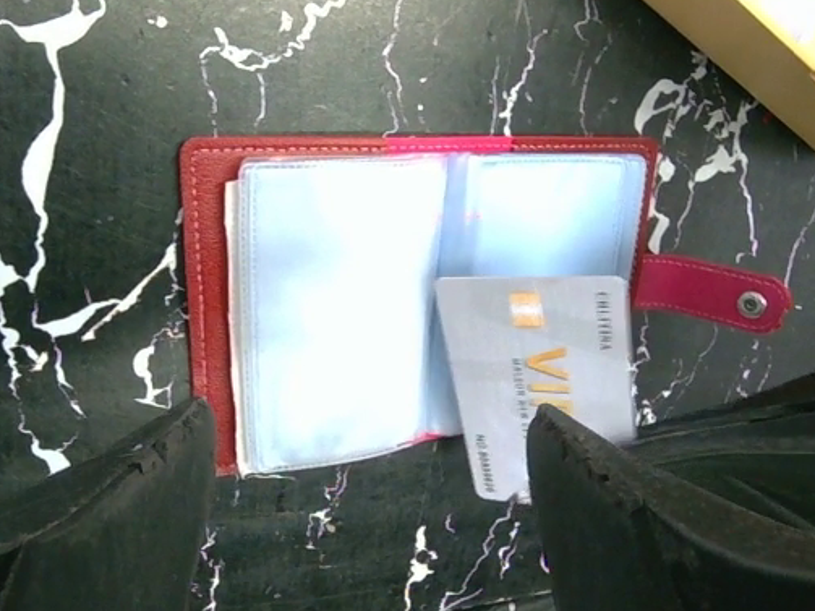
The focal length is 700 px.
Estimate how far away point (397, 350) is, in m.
0.223
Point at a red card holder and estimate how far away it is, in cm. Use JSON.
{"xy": [742, 300], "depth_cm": 24.6}
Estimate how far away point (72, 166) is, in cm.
17.7
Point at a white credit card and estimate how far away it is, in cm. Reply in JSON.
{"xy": [537, 329], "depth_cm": 20.0}
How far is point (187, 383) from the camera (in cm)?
21.1
